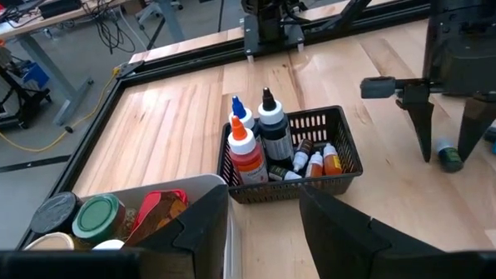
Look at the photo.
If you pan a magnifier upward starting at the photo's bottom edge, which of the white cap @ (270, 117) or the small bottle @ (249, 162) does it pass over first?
The small bottle.
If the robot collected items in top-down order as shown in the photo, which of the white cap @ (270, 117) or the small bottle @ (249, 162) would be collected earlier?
The white cap.
